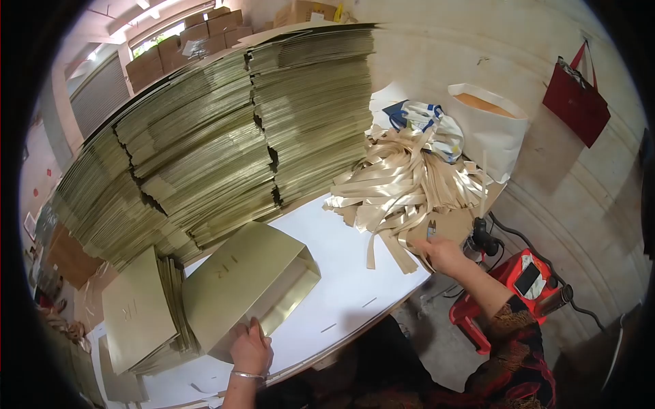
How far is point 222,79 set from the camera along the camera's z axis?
29.5 cm

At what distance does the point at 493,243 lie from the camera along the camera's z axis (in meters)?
0.40

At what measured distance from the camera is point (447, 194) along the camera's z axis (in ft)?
2.00

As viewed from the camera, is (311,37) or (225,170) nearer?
(311,37)

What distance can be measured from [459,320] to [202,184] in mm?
1290

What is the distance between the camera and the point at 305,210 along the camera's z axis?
646 mm

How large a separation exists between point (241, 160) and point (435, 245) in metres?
0.48

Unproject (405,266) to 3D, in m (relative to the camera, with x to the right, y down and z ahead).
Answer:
(0.164, 0.149, 0.481)

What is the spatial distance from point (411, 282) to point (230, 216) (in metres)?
0.52

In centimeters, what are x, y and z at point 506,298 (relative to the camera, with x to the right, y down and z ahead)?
(32.7, 17.9, 27.9)

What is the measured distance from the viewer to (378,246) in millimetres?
536

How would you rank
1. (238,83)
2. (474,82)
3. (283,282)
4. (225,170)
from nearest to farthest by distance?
(238,83) → (225,170) → (283,282) → (474,82)

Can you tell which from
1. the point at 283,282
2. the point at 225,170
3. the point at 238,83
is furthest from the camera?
the point at 283,282

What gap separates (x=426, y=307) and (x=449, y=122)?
95.7 centimetres

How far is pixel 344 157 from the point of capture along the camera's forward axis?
25.83 inches

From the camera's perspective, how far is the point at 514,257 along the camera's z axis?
724 mm

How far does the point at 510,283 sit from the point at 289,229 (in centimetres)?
86.6

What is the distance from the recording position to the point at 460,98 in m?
0.70

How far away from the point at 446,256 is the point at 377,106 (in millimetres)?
999

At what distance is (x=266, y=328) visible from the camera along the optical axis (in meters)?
0.41

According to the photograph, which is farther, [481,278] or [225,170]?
[225,170]

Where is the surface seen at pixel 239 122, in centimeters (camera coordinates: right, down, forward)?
(-21.3, -18.1, 38.9)
